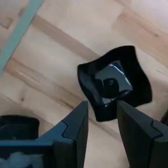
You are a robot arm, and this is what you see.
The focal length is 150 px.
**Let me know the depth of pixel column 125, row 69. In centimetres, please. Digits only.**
23.4

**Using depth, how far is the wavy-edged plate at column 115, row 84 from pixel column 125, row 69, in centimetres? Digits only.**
2.7

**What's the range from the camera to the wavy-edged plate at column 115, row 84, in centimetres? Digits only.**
23.6

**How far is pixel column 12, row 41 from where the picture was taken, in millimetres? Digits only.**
234

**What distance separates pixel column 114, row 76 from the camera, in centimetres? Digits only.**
23.5

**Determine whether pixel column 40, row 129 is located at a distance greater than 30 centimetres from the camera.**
no

